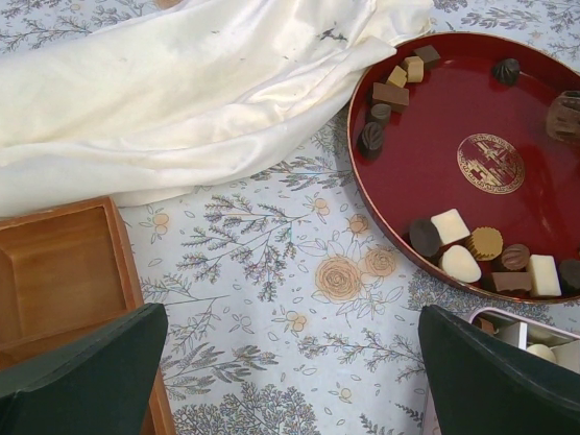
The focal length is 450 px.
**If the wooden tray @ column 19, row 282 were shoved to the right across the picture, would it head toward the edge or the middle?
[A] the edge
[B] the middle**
[B] the middle

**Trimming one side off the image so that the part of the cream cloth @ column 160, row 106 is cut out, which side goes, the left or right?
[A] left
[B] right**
[A] left

